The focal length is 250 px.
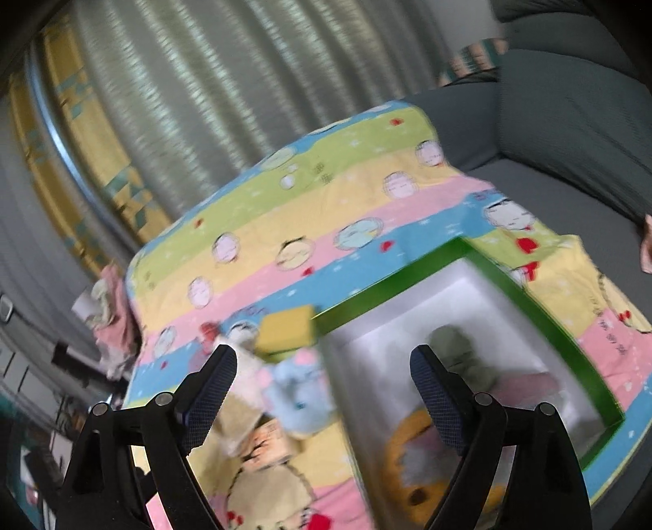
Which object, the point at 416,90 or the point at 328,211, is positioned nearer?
the point at 328,211

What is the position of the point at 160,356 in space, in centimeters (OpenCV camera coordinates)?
(-42.8, 20.1, 53.5)

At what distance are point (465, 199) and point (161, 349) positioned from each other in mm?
808

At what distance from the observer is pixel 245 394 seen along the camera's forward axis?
0.282m

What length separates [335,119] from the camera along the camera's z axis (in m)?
0.869

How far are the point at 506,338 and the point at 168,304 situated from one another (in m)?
0.764

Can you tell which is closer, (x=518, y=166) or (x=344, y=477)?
(x=344, y=477)

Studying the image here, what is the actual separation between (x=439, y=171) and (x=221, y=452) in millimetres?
714

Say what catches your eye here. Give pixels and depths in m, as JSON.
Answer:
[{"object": "blue toy", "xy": [301, 391], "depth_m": 0.242}]

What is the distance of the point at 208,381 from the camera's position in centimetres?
8.1

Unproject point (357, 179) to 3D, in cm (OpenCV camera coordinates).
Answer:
(7.8, -23.3, 55.2)

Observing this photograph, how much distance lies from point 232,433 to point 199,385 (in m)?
0.231

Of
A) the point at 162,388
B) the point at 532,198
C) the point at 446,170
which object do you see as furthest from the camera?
the point at 446,170

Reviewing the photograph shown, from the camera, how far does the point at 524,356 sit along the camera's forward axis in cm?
19.3

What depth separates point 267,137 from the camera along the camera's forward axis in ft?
2.798

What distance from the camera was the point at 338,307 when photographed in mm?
276

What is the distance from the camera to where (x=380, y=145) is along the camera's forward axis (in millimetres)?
527

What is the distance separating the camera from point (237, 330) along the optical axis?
1.491 ft
